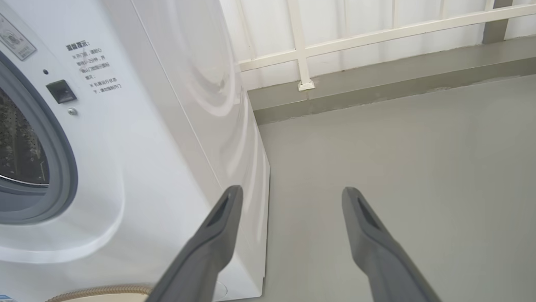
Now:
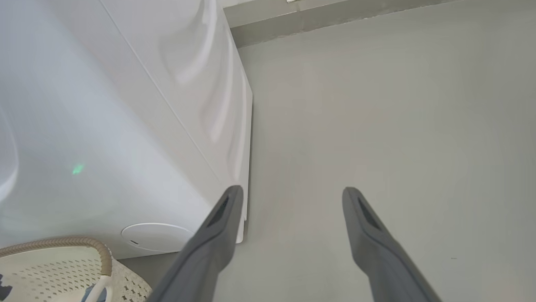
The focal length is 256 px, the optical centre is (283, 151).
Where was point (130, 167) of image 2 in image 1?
[193, 231]
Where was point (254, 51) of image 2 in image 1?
[272, 128]
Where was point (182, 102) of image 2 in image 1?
[229, 185]
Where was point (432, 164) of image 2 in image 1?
[418, 233]
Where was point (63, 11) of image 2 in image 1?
[183, 145]
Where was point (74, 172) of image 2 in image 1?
[154, 233]
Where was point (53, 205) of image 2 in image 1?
[126, 257]
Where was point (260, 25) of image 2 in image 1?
[276, 108]
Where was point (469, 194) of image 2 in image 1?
[448, 260]
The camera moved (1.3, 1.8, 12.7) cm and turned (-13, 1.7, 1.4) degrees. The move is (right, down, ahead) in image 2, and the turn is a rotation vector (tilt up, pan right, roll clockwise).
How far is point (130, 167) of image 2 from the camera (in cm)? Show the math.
In image 1: (193, 231)
Lens distortion: small
With the camera's turn undone = (193, 231) rotated by (13, -1.7, -1.4) degrees = (190, 173)
Shift in x = 190 - 130 = 60 px
Pixels from centre = 190 - 283 = -93 px
Depth = (focal length * move right - pixels from centre * move ahead) / shift = (256 * 1.3 - (-93) * 12.7) / 60 = (332.8 - (-1181.1)) / 60 = 1513.9 / 60 = 25.2 cm
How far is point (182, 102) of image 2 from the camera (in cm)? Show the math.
In image 1: (229, 185)
Lens distortion: small
With the camera's turn undone = (229, 185) rotated by (13, -1.7, -1.4) degrees = (221, 128)
Shift in x = 221 - 182 = 39 px
Pixels from centre = 221 - 283 = -62 px
Depth = (focal length * move right - pixels from centre * move ahead) / shift = (256 * 1.3 - (-62) * 12.7) / 39 = (332.8 - (-787.4)) / 39 = 1120.2 / 39 = 28.7 cm
